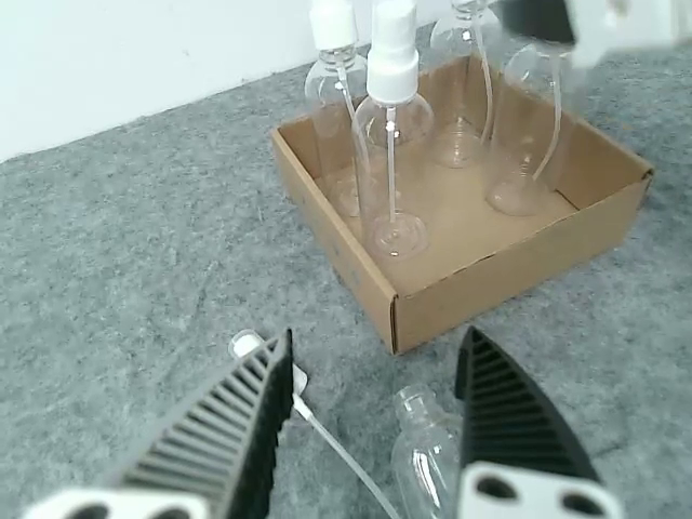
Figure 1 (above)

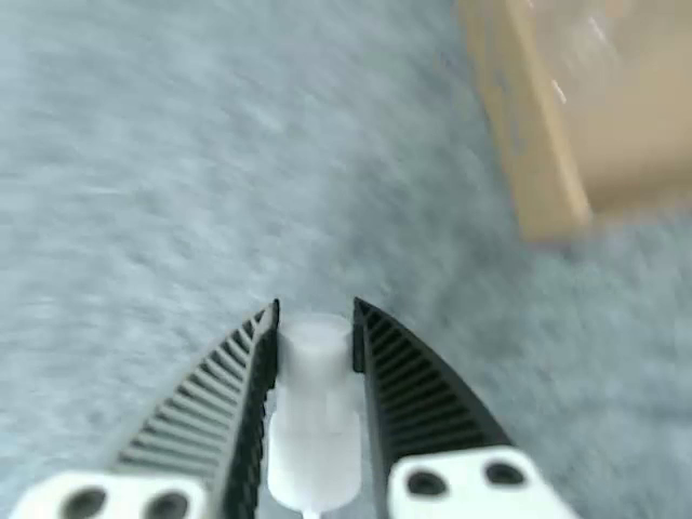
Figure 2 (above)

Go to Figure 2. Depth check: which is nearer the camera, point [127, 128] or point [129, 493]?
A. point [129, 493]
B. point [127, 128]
A. point [129, 493]
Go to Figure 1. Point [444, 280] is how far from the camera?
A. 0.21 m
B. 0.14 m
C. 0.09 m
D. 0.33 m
A. 0.21 m
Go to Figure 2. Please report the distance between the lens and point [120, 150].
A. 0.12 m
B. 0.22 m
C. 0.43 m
B. 0.22 m
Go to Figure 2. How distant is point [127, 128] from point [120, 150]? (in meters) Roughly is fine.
0.01 m
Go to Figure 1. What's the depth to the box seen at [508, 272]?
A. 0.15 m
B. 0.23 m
B. 0.23 m
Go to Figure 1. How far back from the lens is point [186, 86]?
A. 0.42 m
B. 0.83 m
A. 0.42 m
